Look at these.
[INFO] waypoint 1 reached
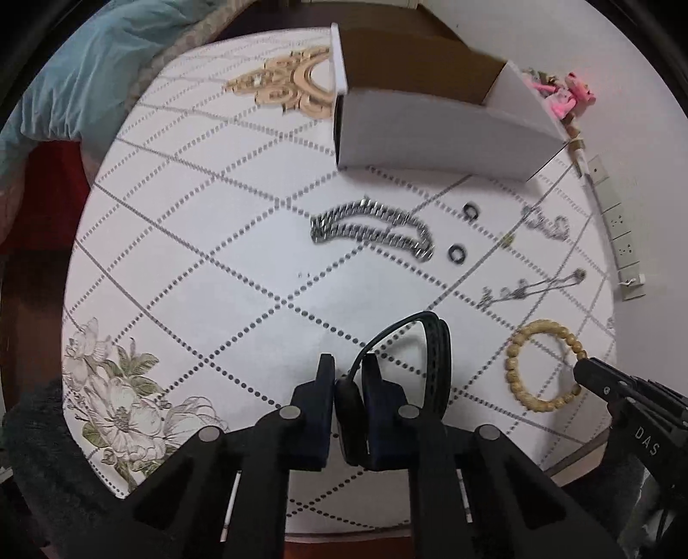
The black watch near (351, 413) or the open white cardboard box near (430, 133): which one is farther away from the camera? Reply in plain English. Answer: Of the pair the black watch near (351, 413) and the open white cardboard box near (430, 133), the one farther out is the open white cardboard box.
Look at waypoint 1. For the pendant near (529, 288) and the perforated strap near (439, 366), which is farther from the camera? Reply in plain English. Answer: From the camera's viewpoint, the farther of the pendant near (529, 288) and the perforated strap near (439, 366) is the pendant.
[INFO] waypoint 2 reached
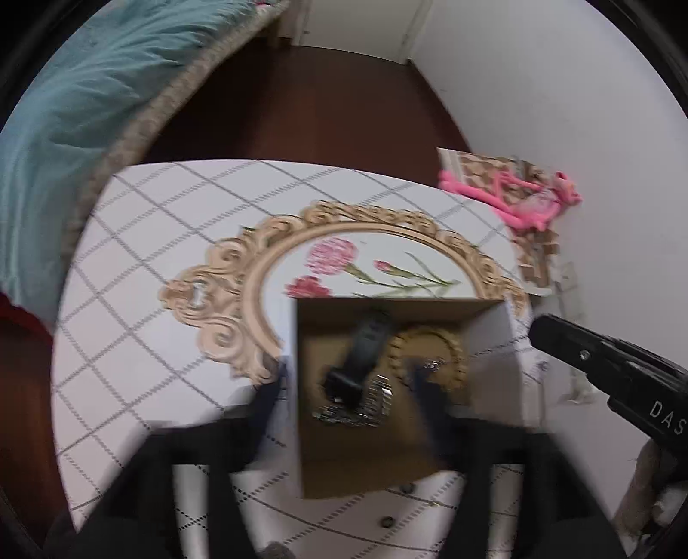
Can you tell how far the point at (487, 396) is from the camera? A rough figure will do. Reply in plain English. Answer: Measured from the camera, the point at (487, 396) is 21 cm away.
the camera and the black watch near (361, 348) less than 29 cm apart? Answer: Yes.
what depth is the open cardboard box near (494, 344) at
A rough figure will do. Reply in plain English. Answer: The estimated depth of the open cardboard box near (494, 344) from the camera is 20 cm.
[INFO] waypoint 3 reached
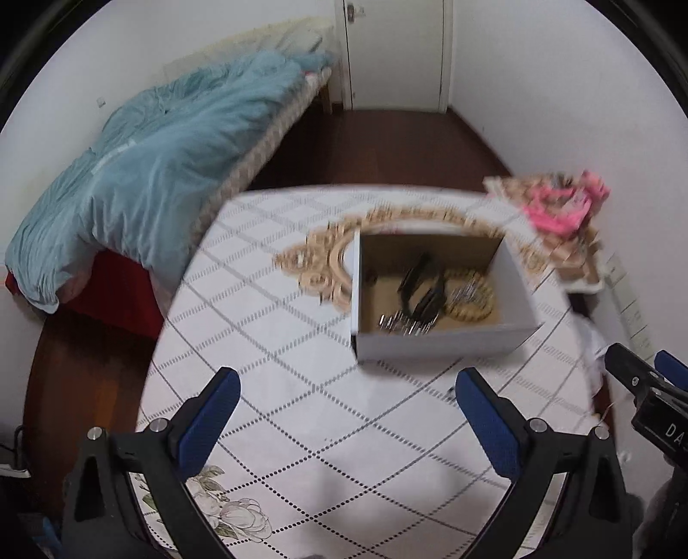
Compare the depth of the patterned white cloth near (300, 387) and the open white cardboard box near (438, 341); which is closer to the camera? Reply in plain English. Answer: Looking at the patterned white cloth near (300, 387) and the open white cardboard box near (438, 341), what sits nearer the lens is the open white cardboard box.
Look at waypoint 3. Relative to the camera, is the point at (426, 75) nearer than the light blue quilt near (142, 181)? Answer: No.
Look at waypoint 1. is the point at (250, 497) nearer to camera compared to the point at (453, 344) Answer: Yes.
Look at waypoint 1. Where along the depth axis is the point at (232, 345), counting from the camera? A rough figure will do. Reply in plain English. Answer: Seen from the camera, the point at (232, 345) lies at a depth of 15 cm.
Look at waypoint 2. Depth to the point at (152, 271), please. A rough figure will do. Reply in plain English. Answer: In camera coordinates, the point at (152, 271) has a depth of 20 cm.
